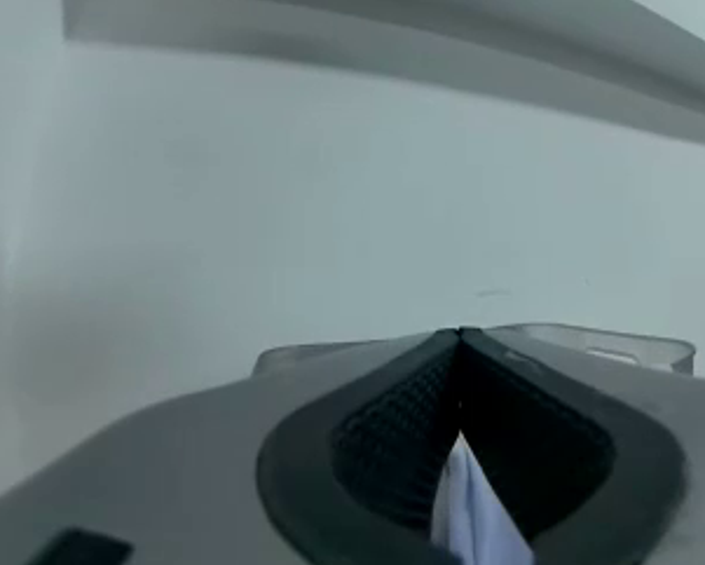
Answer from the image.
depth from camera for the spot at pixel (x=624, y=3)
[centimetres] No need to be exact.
31 centimetres
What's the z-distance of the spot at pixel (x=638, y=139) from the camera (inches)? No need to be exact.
19 inches
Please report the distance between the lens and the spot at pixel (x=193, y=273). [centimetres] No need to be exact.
39 centimetres
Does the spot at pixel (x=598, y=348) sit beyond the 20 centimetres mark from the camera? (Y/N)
Y
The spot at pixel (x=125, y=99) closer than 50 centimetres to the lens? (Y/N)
Y
